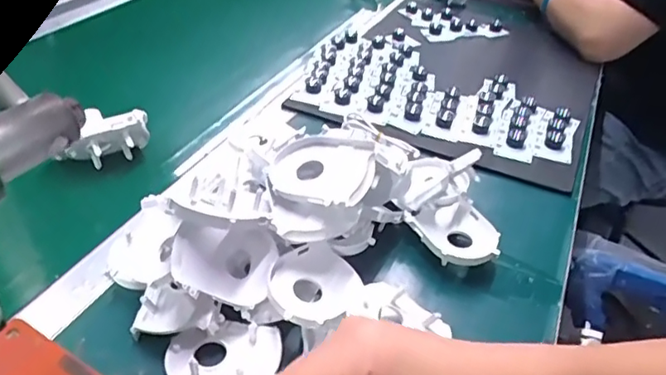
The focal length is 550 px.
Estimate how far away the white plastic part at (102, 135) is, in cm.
57.9
